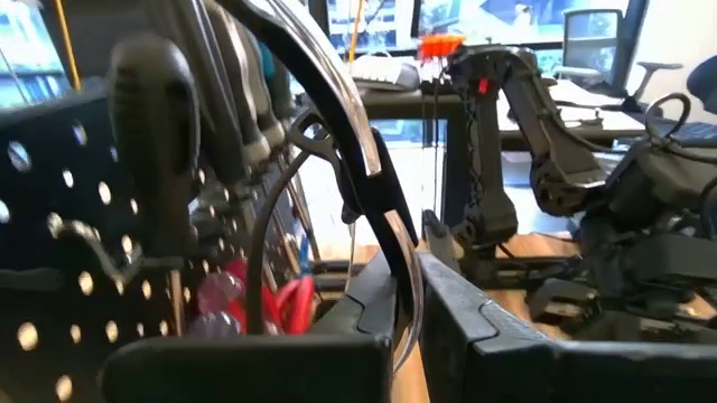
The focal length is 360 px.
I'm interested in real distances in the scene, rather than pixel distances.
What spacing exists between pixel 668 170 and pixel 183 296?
1.251 ft

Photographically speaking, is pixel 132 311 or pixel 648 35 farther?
pixel 648 35

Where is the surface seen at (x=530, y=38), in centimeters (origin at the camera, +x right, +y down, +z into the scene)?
(132.5, -130.9, 282.2)

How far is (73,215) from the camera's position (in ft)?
0.422

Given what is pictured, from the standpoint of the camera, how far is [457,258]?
70.7 centimetres

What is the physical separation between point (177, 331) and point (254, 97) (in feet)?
0.506

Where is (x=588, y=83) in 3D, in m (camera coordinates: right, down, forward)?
(1.505, -0.808, 2.380)

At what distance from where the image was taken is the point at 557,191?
0.408 metres

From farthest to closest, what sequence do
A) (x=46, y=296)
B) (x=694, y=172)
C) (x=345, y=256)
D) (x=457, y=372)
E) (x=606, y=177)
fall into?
(x=345, y=256) → (x=606, y=177) → (x=694, y=172) → (x=46, y=296) → (x=457, y=372)

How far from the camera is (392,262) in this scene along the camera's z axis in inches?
3.38

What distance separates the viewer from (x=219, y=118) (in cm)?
19.6

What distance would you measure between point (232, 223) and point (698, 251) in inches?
13.80

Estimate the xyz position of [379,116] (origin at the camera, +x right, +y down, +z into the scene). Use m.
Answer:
(0.043, -0.216, 0.888)

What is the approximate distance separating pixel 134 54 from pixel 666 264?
1.204 ft

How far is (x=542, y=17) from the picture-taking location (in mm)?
2732

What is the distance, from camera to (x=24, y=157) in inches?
4.45

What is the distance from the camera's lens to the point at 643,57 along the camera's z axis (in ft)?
8.200

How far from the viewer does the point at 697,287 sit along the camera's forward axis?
28.7 centimetres

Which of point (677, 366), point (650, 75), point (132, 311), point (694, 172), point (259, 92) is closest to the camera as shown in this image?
point (677, 366)

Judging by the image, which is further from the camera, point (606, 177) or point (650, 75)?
point (650, 75)

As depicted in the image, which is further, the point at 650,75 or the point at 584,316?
the point at 650,75

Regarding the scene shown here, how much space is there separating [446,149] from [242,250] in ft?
2.201

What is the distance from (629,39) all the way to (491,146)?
2709 mm
